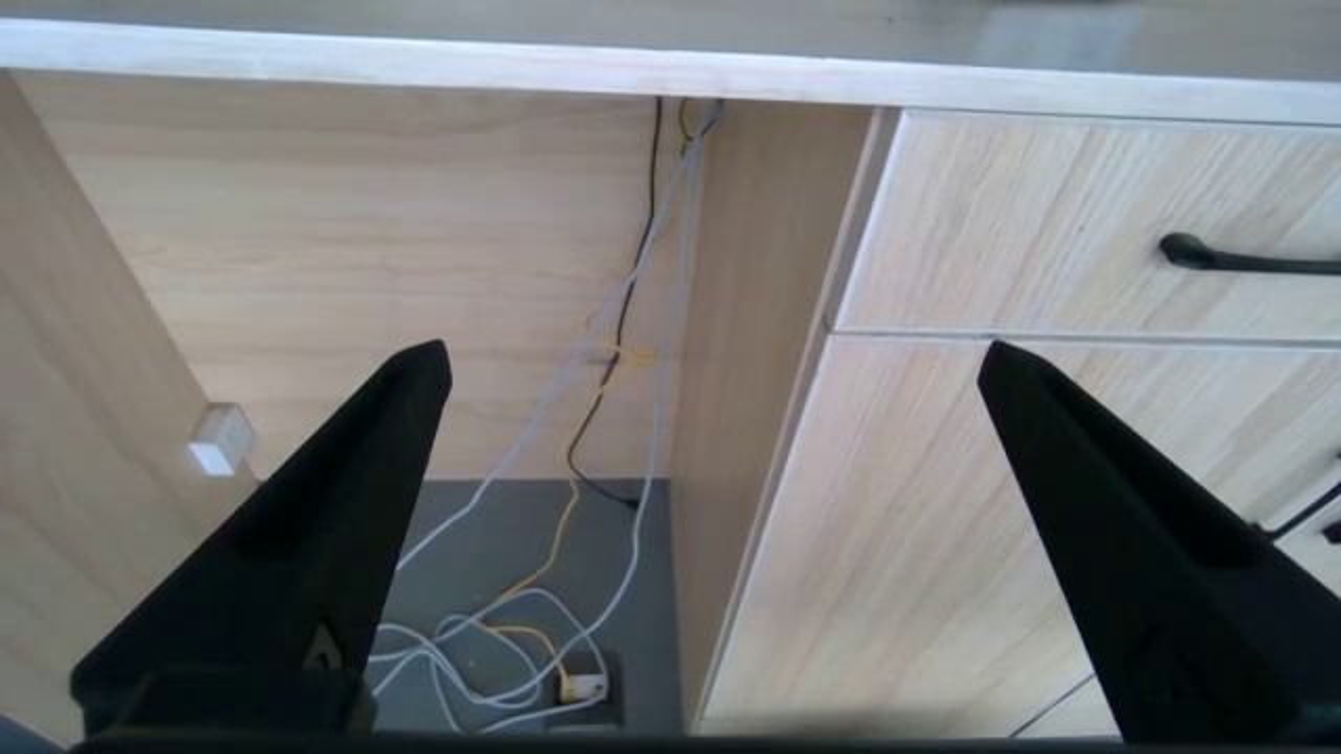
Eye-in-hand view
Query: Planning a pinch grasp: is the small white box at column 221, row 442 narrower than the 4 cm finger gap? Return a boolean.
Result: false
